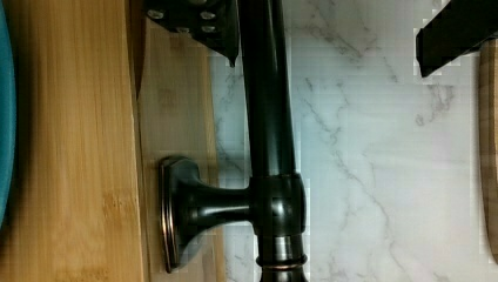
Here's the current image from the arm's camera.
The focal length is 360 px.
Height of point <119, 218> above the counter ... 13.2 cm
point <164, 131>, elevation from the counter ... 9.6 cm
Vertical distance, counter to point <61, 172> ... 13.3 cm
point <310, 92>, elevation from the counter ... 0.0 cm
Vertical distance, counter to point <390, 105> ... 0.0 cm
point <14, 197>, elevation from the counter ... 13.3 cm
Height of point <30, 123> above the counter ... 13.3 cm
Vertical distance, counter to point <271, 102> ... 8.9 cm
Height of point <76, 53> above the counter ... 13.2 cm
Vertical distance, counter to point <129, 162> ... 13.2 cm
